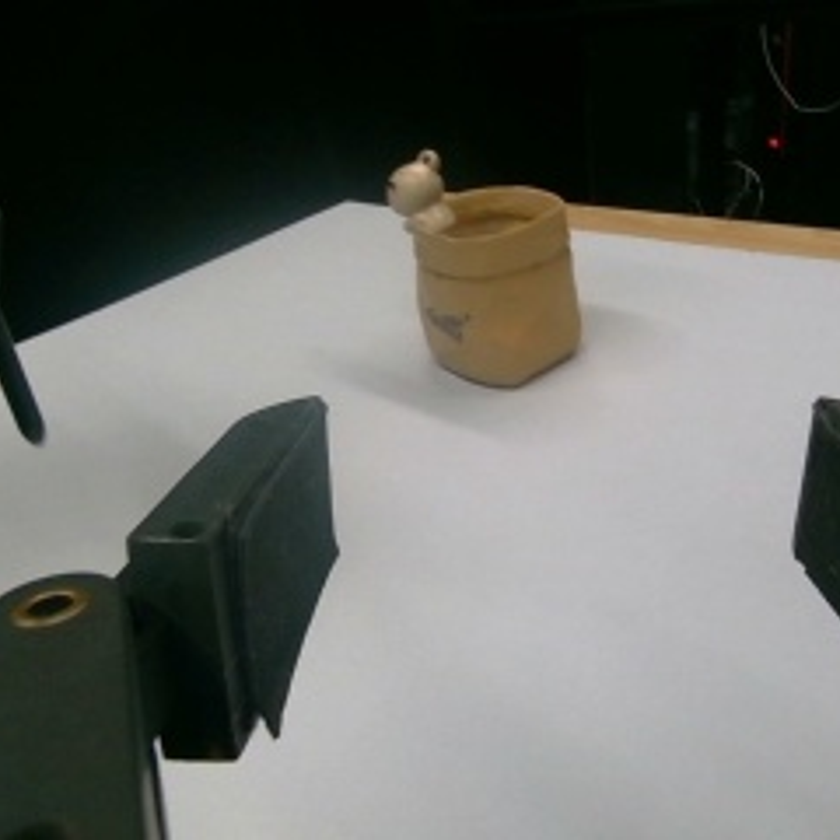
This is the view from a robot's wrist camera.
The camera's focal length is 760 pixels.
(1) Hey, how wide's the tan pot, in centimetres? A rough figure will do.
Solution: 8
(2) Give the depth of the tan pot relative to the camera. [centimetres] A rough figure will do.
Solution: 34
